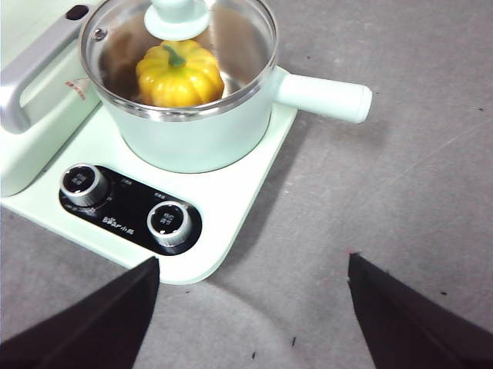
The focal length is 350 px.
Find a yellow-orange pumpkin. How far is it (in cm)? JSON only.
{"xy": [179, 73], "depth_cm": 31.6}
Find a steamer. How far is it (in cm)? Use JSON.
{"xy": [193, 134], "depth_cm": 27.0}
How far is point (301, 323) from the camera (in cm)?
31.6
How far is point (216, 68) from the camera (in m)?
0.33
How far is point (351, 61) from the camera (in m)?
0.47
